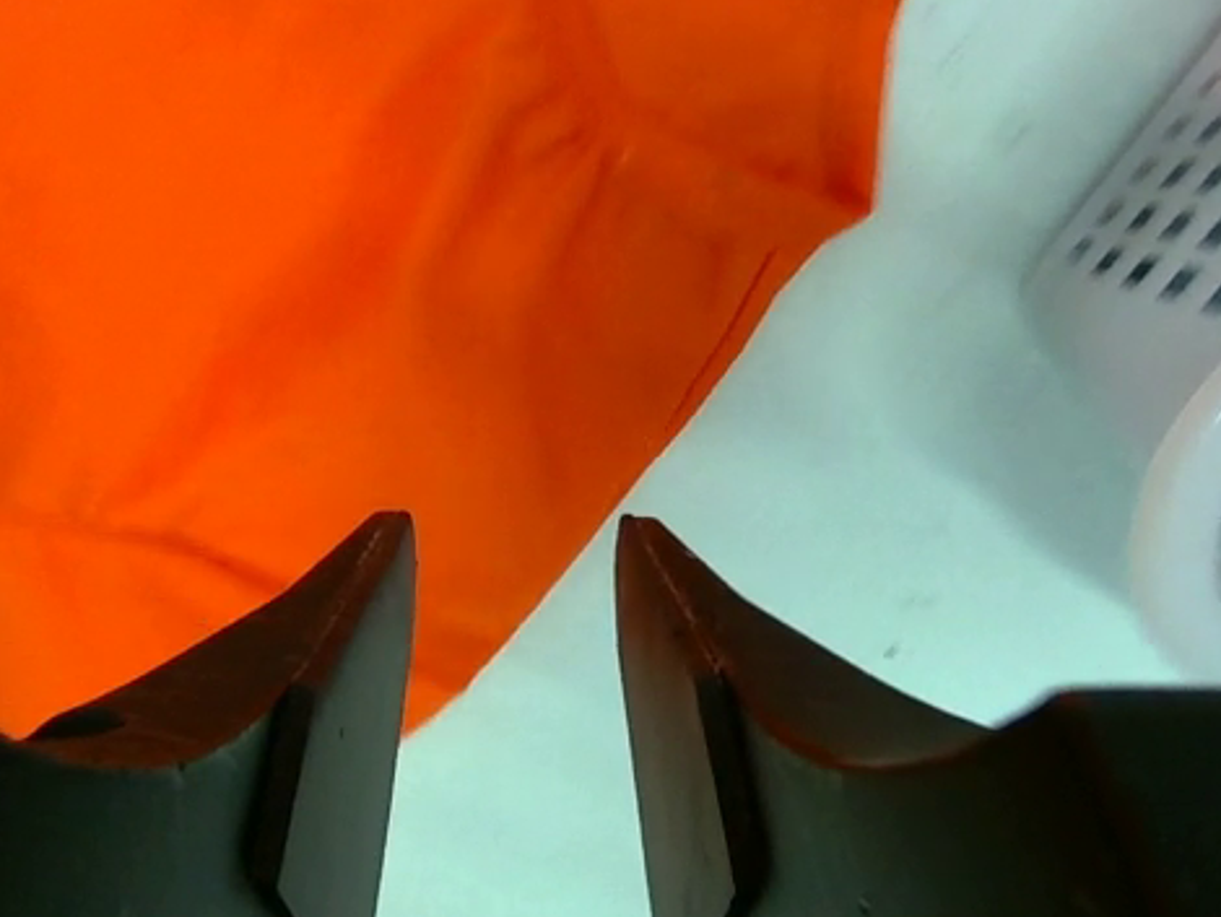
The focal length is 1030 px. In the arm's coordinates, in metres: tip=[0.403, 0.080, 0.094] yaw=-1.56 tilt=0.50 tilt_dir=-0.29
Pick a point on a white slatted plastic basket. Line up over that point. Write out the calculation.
White slatted plastic basket: pixel (1191, 289)
Going straight down, the gripper lands at: (454, 342)
Error right in the image ~ 0.124 m
Error up in the image ~ 0.024 m
Image right, in the arm's axes = (cos(yaw), sin(yaw)) = (cos(-1.56), sin(-1.56)) = (0.011, -1.000)
Image up, in the arm's axes = (-sin(yaw), cos(yaw)) = (1.000, 0.011)
Move = error right * image right + error up * image up = 0.124 * (0.011, -1.000) + 0.024 * (1.000, 0.011) = (0.025, -0.124) m
New position = tip + move = (0.403, 0.080) + (0.025, -0.124) = (0.428, -0.044) m
Length of the move = sqrt(0.025**2 + (-0.124)**2) = 0.126 m
Already lined up (within 0.02 m)? 0.126 >= 0.02, so no
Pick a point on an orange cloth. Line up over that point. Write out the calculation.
Orange cloth: pixel (222, 162)
Going straight down, the gripper lands at: (454, 342)
Error right in the image ~ -0.047 m
Error up in the image ~ 0.042 m
Image right, in the arm's axes = (cos(yaw), sin(yaw)) = (cos(-1.56), sin(-1.56)) = (0.011, -1.000)
Image up, in the arm's axes = (-sin(yaw), cos(yaw)) = (1.000, 0.011)
Move = error right * image right + error up * image up = -0.047 * (0.011, -1.000) + 0.042 * (1.000, 0.011) = (0.041, 0.047) m
New position = tip + move = (0.403, 0.080) + (0.041, 0.047) = (0.444, 0.127) m
Length of the move = sqrt(0.041**2 + 0.047**2) = 0.062 m
Already lined up (within 0.02 m)? 0.062 >= 0.02, so no
